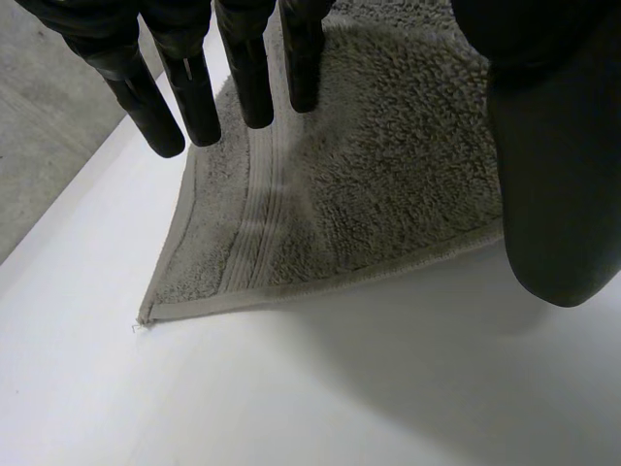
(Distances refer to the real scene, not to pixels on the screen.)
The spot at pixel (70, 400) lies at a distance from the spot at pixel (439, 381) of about 211 mm.
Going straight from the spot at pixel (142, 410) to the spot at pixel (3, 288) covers 402 mm.
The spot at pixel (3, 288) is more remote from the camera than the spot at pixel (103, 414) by 262 mm.
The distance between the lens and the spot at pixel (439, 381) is 125 mm.
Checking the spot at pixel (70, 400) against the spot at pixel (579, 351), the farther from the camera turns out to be the spot at pixel (70, 400).
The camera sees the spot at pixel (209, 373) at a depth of 170 mm.
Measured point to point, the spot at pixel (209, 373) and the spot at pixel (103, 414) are 72 mm apart.
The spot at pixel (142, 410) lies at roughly 180 mm from the camera.
